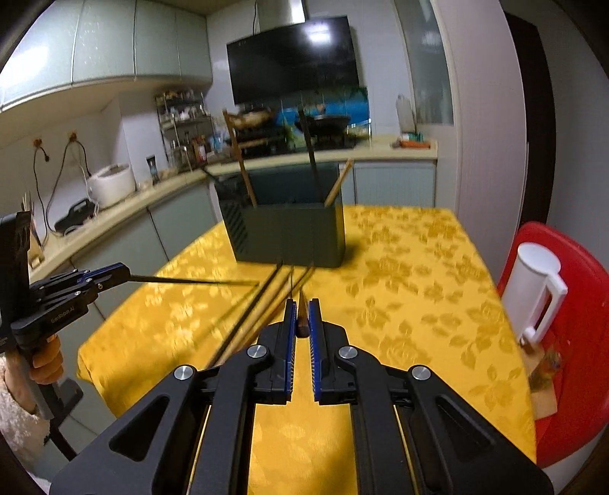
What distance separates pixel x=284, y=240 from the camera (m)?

0.393 m.

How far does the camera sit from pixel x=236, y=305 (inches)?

13.6 in.

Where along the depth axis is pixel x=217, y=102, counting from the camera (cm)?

148.3 cm.

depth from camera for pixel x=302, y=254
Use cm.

39.8 cm.

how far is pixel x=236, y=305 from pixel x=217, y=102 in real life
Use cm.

177.1 cm.

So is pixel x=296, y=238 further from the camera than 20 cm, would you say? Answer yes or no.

Yes.

